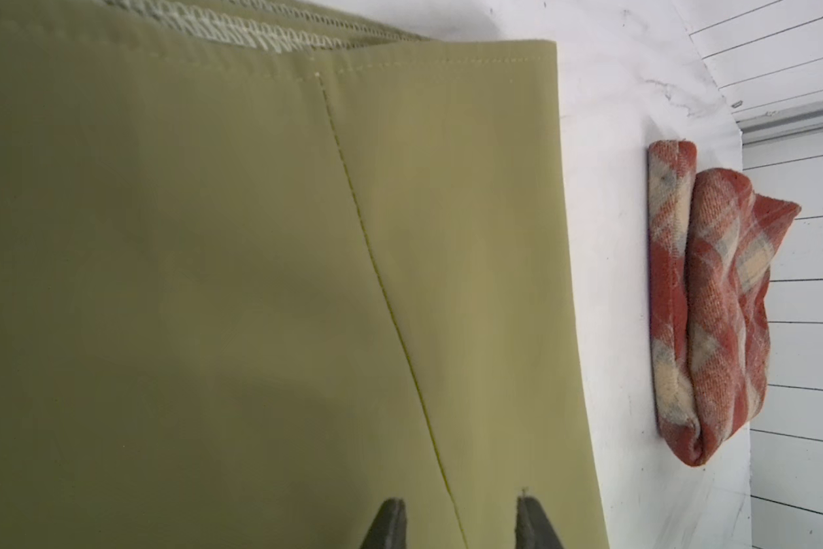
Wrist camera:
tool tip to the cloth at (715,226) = 0.305 m
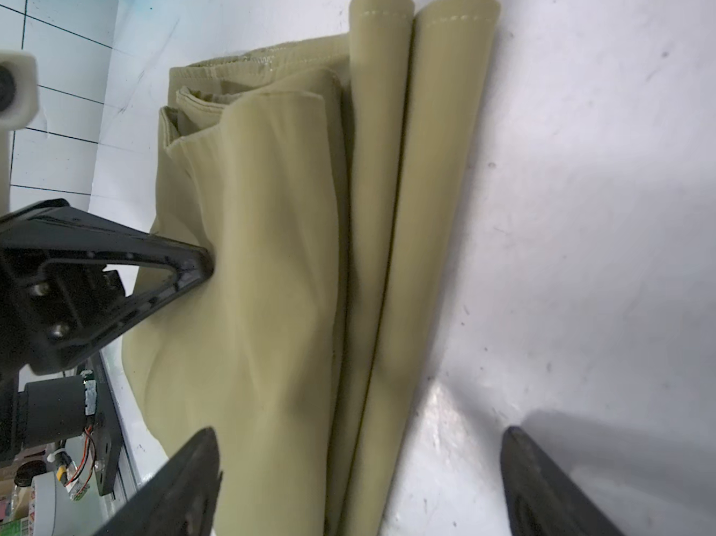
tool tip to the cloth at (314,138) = 0.082 m
